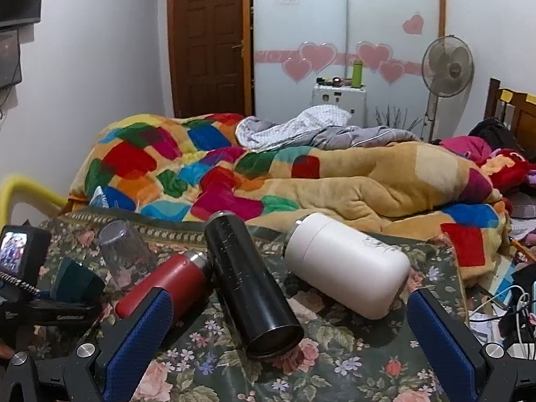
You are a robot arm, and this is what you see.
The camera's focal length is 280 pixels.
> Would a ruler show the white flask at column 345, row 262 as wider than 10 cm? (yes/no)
no
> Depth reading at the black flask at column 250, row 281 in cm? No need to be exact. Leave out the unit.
27
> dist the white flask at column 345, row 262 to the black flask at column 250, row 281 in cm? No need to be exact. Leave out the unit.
10
